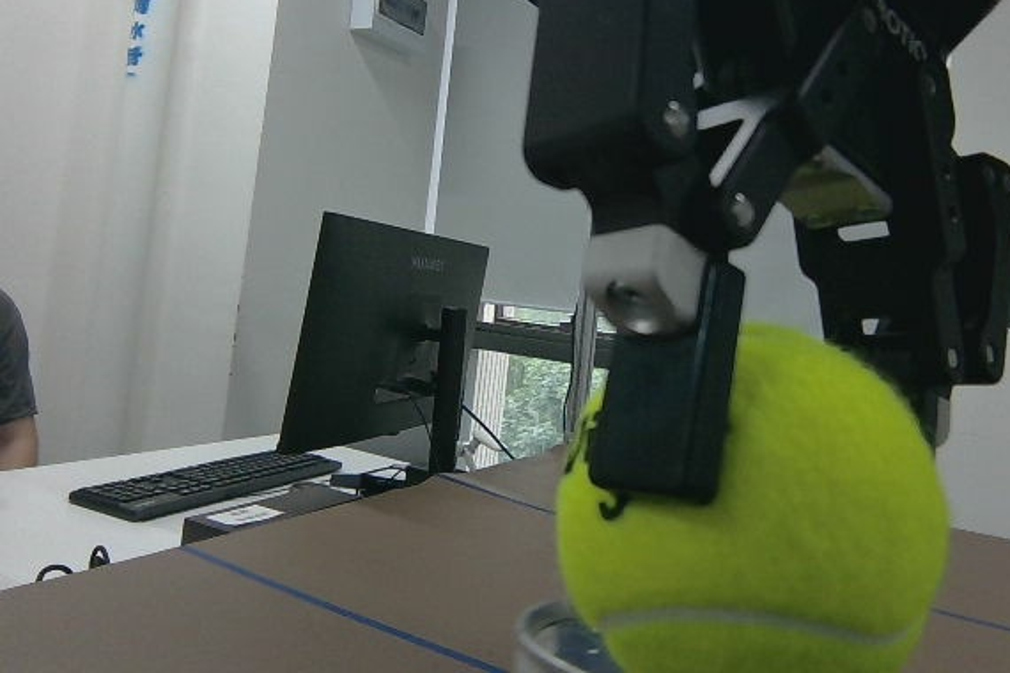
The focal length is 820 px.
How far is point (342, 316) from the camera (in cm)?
111.9
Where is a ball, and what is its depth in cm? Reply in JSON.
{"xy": [808, 571], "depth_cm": 11.8}
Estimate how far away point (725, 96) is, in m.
0.156
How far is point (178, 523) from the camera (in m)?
1.143
